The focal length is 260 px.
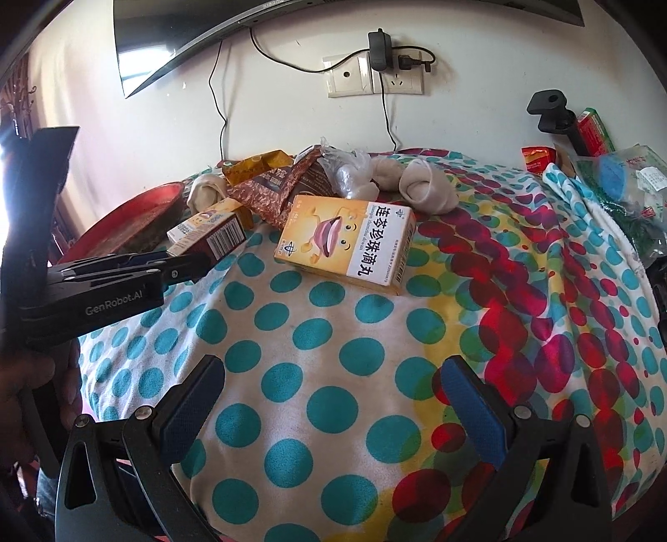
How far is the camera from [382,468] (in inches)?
3.43

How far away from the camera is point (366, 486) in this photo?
82 millimetres

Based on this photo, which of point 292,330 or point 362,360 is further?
point 292,330

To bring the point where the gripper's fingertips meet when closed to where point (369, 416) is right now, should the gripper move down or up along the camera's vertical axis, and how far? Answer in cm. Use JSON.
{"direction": "down", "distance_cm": 2.6}

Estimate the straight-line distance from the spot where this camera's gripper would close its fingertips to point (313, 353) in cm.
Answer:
1.6

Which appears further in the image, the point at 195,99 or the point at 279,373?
the point at 195,99

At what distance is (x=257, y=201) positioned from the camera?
0.23 m

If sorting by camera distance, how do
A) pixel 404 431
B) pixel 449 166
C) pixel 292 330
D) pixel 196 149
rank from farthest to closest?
pixel 196 149, pixel 449 166, pixel 292 330, pixel 404 431

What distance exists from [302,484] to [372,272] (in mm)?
117

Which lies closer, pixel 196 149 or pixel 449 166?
pixel 449 166

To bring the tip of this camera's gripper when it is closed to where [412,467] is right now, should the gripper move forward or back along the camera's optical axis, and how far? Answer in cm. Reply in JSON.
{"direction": "back", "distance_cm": 4.5}

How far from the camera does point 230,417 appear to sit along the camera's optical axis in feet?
0.37

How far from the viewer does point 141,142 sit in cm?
56.8

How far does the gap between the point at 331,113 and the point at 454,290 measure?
16.39 inches

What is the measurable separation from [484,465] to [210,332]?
171 mm

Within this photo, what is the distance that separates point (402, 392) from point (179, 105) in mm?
753

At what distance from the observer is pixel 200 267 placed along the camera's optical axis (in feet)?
0.57

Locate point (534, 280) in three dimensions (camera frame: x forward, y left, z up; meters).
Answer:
(0.151, -0.153, 0.002)

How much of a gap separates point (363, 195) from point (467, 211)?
0.390ft

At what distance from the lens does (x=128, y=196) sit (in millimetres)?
775

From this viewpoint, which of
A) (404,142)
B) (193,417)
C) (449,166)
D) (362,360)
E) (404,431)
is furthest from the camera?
(404,142)

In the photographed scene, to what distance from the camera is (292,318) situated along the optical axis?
0.537 ft

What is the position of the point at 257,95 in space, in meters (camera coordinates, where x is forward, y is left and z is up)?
(0.412, 0.155, 0.388)

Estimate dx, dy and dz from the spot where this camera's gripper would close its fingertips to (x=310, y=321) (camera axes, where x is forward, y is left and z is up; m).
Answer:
(0.030, 0.015, 0.012)

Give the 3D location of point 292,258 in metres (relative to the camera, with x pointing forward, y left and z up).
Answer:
(0.169, 0.027, 0.016)

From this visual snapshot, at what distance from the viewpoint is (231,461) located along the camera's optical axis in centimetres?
9.6
